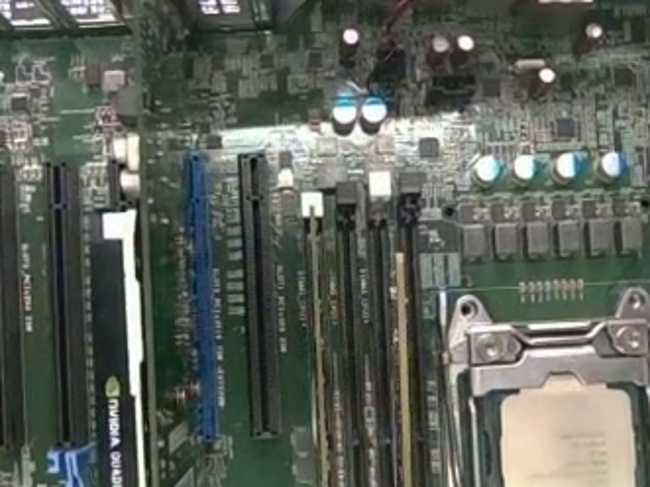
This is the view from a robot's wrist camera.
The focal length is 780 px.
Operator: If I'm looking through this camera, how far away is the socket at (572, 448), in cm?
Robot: Approximately 24.1 cm.
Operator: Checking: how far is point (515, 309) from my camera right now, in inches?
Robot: Approximately 9.9 in.
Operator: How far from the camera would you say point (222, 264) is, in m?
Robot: Approximately 0.254 m.
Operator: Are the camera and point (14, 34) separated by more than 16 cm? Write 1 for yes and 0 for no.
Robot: 1
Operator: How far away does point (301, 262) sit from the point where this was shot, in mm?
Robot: Approximately 253 mm.
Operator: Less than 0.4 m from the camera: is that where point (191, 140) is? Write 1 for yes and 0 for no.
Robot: 1
